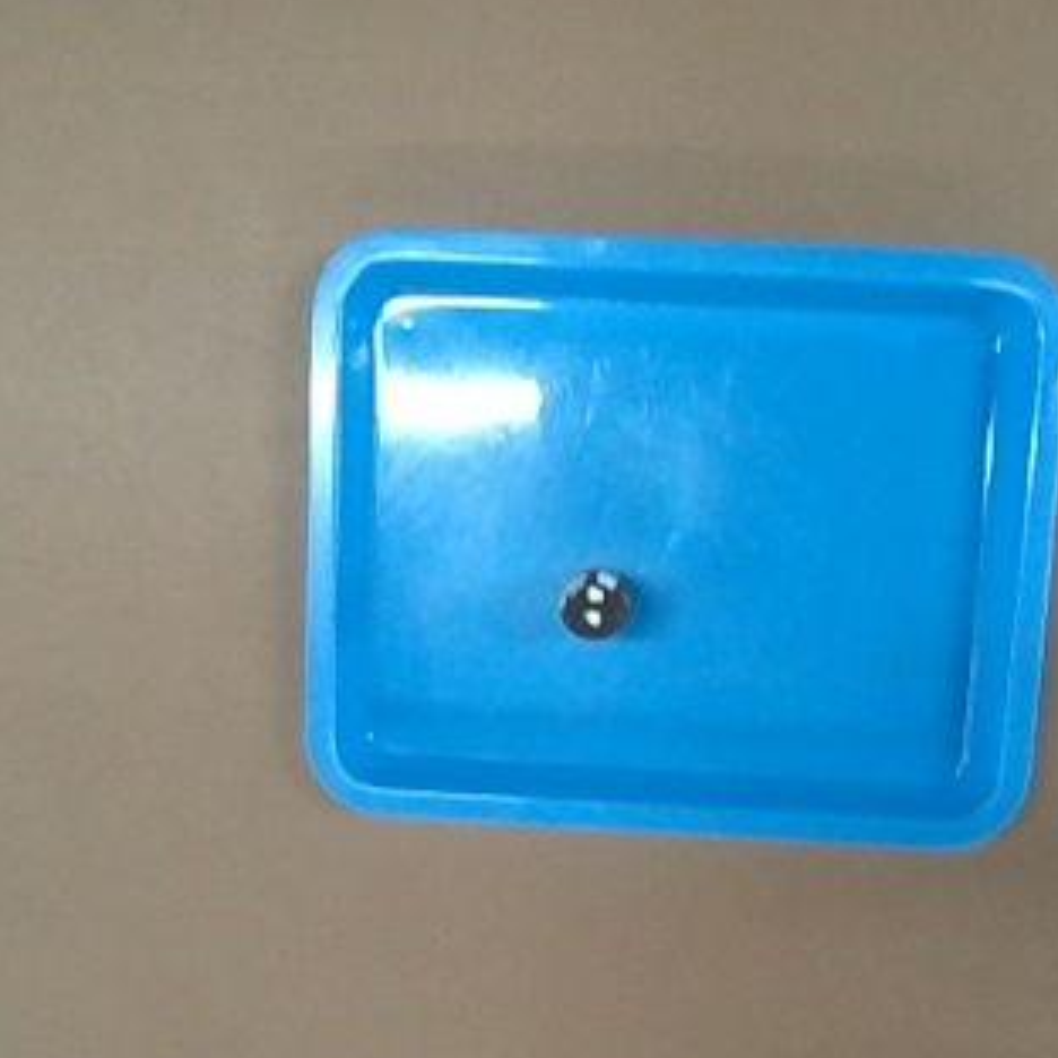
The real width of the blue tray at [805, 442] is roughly 333 millimetres.
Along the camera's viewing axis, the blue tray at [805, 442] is 605 millimetres out.
